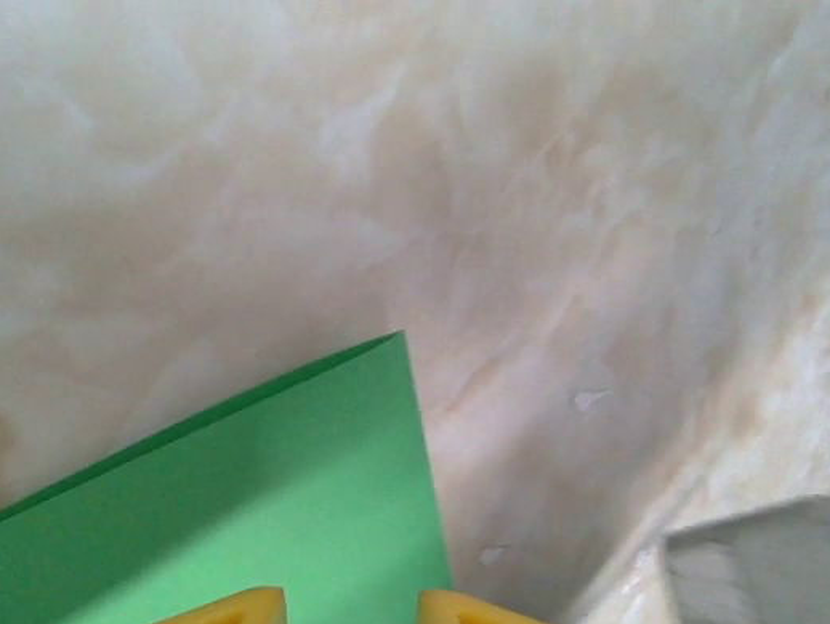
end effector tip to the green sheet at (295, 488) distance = 3.5 centimetres.
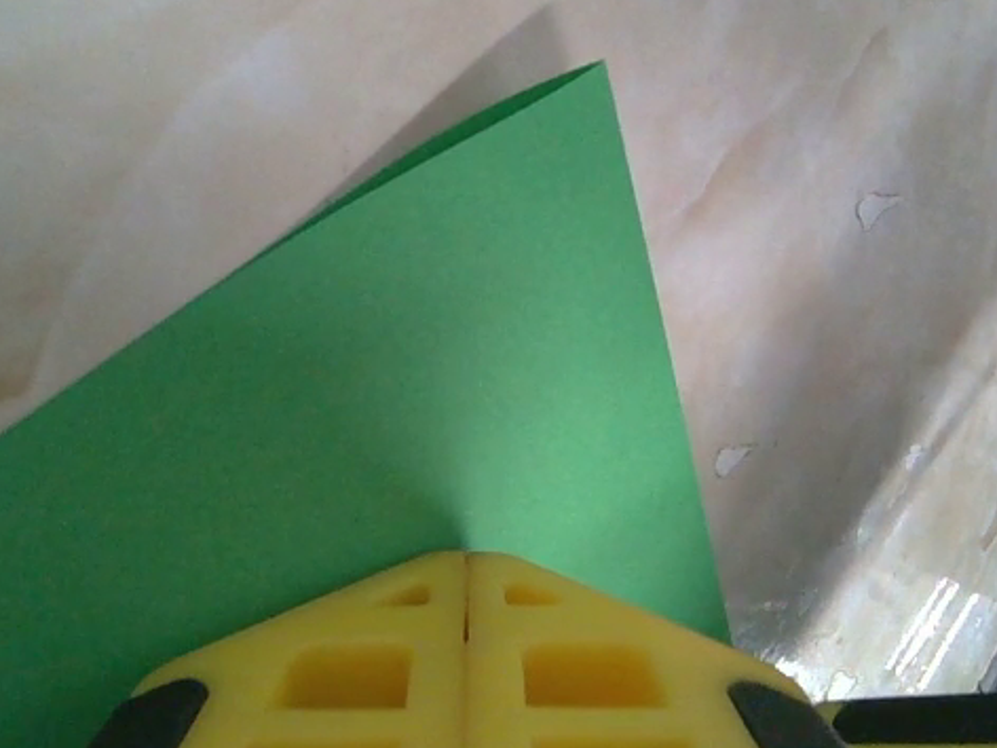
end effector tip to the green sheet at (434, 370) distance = 2.9 centimetres.
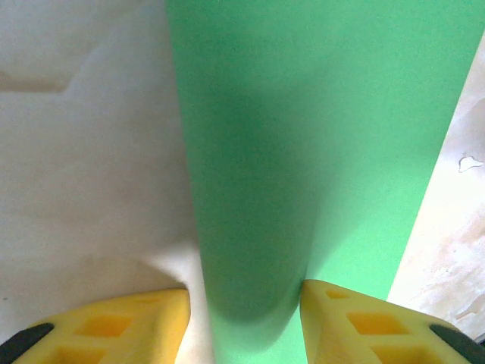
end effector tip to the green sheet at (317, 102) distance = 6.1 centimetres.
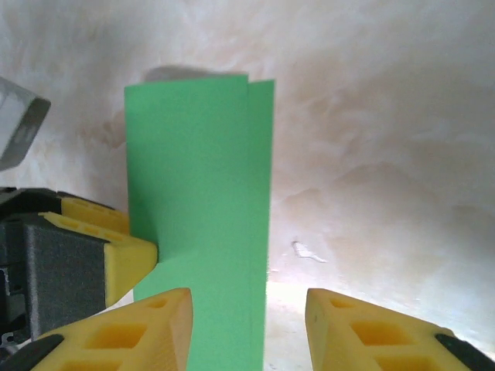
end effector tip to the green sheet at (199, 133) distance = 10.6 centimetres.
